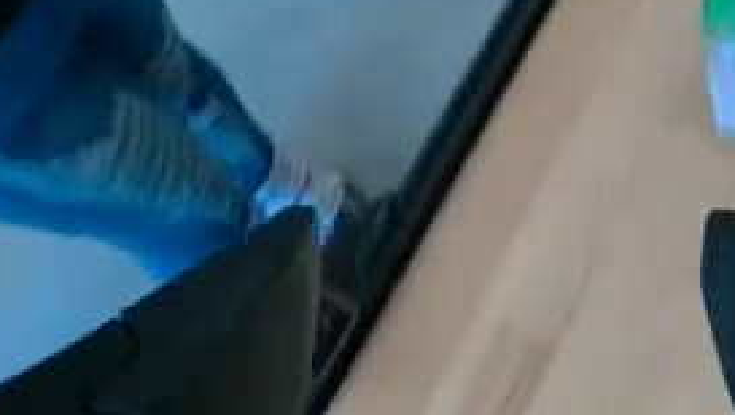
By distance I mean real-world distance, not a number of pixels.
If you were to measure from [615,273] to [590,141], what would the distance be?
7.4 centimetres

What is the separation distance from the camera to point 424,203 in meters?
0.492

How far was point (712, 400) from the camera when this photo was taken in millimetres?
395

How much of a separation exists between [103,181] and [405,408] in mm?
537

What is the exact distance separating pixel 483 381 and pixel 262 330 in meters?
0.377

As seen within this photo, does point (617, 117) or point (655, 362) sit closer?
point (655, 362)

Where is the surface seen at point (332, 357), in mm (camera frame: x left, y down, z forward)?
(17, 76, 472)

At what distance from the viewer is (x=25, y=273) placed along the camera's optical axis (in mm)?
1776

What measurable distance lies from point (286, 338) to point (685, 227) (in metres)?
0.373

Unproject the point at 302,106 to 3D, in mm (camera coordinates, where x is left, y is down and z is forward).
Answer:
(120, -194, 1660)

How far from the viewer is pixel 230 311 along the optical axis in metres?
0.079

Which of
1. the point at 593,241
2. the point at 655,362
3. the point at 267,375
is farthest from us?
the point at 593,241

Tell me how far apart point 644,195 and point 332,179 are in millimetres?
1043

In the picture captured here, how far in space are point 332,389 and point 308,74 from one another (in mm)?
1251

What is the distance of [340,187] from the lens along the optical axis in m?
1.470

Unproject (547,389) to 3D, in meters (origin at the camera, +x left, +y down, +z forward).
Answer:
(-0.088, 0.087, 0.431)

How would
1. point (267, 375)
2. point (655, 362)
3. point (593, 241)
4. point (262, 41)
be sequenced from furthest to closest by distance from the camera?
point (262, 41), point (593, 241), point (655, 362), point (267, 375)

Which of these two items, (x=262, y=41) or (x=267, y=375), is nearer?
(x=267, y=375)

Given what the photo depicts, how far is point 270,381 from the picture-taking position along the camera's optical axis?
88 mm

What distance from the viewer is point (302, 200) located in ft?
4.645

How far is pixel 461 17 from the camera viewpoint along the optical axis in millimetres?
1563

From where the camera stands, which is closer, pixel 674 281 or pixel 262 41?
pixel 674 281

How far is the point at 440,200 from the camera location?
0.497 meters
